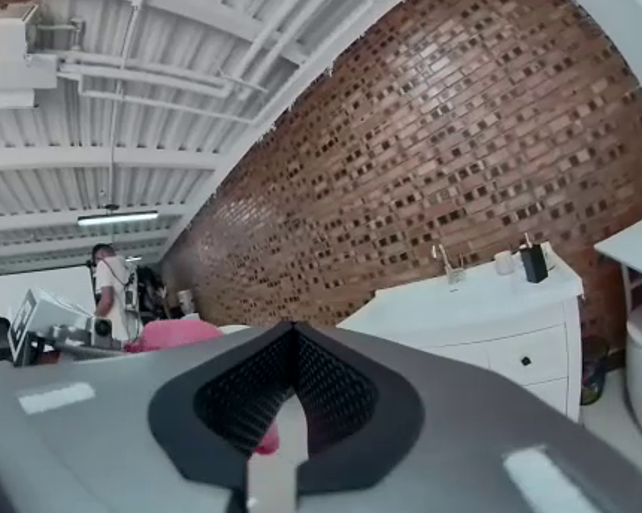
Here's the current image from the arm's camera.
Q1. Under 52 cm from the camera, the spot at (376, 11)?
A1. no

Q2. Under 100 cm from the camera, the spot at (229, 166)?
A2. no

Q3. Under 100 cm from the camera, the spot at (293, 293)?
A3. no

Q4. Under 400 cm from the camera, the spot at (384, 281)?
A4. yes

Q5. Under 90 cm from the camera, the spot at (332, 312)?
A5. no

